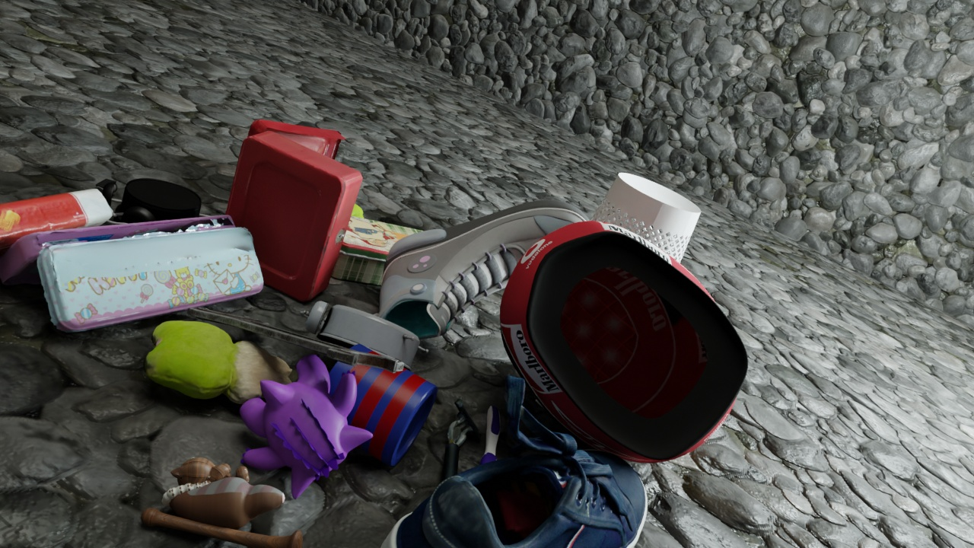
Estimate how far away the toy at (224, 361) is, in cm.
58.1
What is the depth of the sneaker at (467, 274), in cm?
77.6
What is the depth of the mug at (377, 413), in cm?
60.2
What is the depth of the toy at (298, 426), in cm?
52.0
